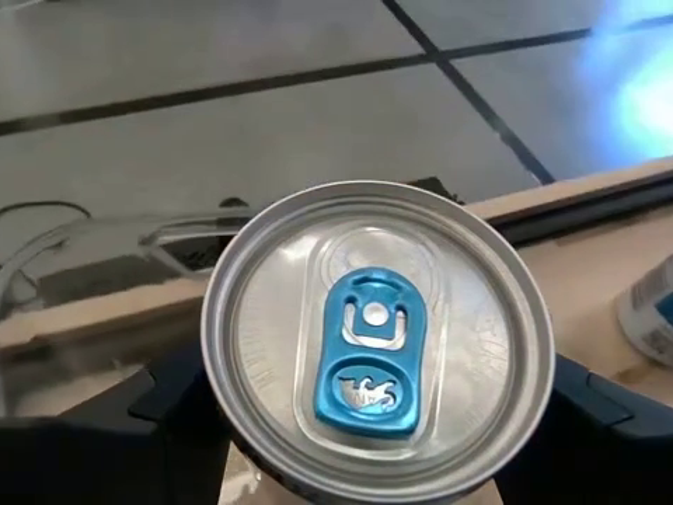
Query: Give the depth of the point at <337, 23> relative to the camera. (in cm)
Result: 202.0cm.
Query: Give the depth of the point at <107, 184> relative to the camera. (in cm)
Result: 134.1cm.
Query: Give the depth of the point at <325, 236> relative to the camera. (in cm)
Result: 8.6cm.
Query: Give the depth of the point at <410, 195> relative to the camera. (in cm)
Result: 9.0cm.
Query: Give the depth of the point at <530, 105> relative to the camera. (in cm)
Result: 188.5cm.
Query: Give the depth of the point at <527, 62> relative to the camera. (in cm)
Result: 207.1cm.
